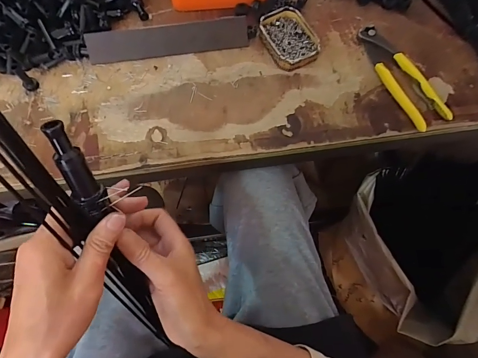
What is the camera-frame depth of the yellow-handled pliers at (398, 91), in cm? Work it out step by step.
Edge pixels: (371, 25), (444, 119)
Physical span parallel to the image plane ≈ 15.7 cm
Span in pixels = √((444 - 371)² + (119 - 25)²) = 119 px
Focal length ≈ 320 px
Distance = focal length · physical span / span in pixels = 320 · 15.7 / 119 = 42.2 cm
